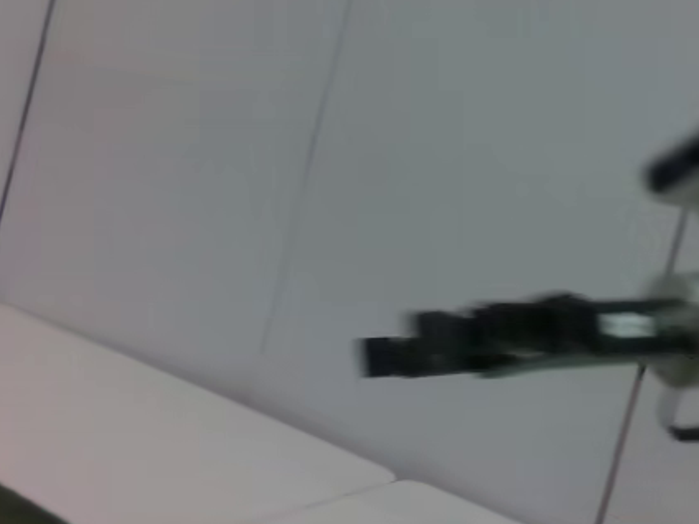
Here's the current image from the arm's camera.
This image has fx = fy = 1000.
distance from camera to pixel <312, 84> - 96.0 cm.
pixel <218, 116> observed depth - 101.0 cm.
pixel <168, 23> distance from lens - 104.0 cm.
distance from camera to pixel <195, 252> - 101.9 cm.
